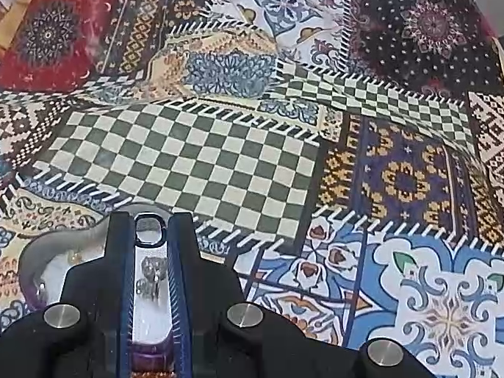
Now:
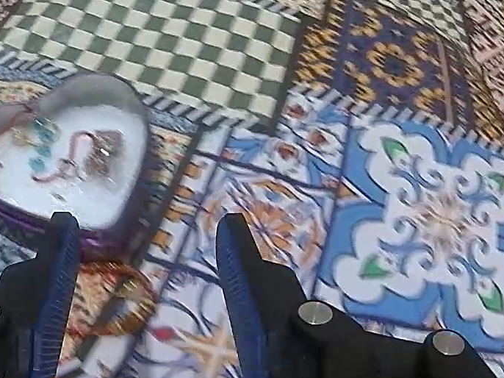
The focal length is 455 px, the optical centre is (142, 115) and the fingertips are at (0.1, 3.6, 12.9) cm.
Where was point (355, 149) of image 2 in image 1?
[369, 264]
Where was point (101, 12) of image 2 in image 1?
[140, 139]
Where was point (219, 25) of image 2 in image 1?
[248, 153]
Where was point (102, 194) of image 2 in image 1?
[152, 313]
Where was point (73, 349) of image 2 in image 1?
out of view
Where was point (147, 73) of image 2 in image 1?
[184, 198]
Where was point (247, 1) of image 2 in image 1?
[274, 128]
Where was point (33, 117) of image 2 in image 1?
[86, 241]
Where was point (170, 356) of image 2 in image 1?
out of view
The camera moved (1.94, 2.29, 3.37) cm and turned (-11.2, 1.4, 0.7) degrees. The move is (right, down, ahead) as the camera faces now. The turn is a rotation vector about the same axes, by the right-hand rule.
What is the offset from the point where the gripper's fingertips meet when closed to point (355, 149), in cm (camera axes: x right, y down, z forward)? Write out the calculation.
Match in image 1: (369, 264)
Lens distortion: too large to triangulate
Estimated depth ~ 23.9 cm
Right of the camera ~ 12.2 cm
Down from the camera ~ 1.9 cm
Offset = (right, down, depth) - fingertips = (12.2, 1.9, 23.9) - (0.1, 3.6, 12.9) = (12.1, -1.7, 11.0) cm
If I closed now, would that point be between the fingertips? no
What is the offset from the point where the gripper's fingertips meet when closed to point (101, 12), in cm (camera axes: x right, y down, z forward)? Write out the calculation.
Match in image 1: (140, 139)
Lens distortion: small
Without the rotation = (140, 139) rotated by (11.2, -1.4, -0.7) degrees = (129, 50)
Disparity in y = 50 - 12 = 38 px
Pixels from centre = 50 - 115 = -65 px
Depth = (focal length * move down - pixels from centre * move ahead) / disparity = (455 * 2.29 - (-65) * 3.37) / 38 = (1041.95 - (-219.05)) / 38 = 1261 / 38 = 33.2 cm
Right of the camera = (x - centre x) * depth / focal length = (101 - 142) * 33.2 / 455 = -3.0 cm
Down from the camera = (y - centre y) * depth / focal length = (12 - 115) * 33.2 / 455 = -7.5 cm
Offset = (right, down, depth) - fingertips = (-3.0, -7.5, 33.2) - (0.1, 3.6, 12.9) = (-3.1, -11.1, 20.3) cm
If I closed now, would that point be between the fingertips? no
